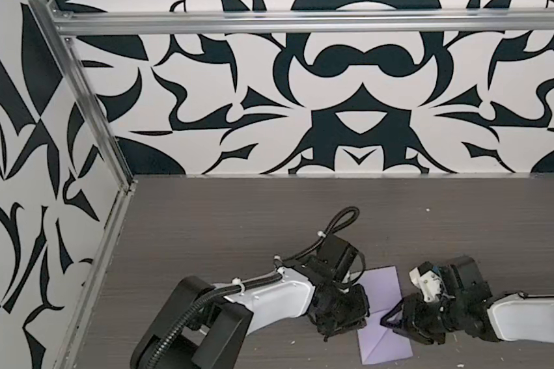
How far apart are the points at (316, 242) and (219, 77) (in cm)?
48.9
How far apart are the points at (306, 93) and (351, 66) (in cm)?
12.0
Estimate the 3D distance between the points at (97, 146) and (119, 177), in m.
0.11
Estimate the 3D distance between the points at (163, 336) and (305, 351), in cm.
45.1
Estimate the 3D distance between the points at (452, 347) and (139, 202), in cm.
83.5
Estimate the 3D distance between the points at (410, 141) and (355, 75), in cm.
23.1
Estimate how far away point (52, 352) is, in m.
0.95
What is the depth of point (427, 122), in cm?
117.2
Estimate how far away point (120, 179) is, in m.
1.25
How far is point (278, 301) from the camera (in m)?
0.64
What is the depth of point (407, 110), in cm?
115.2
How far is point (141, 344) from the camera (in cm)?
53.5
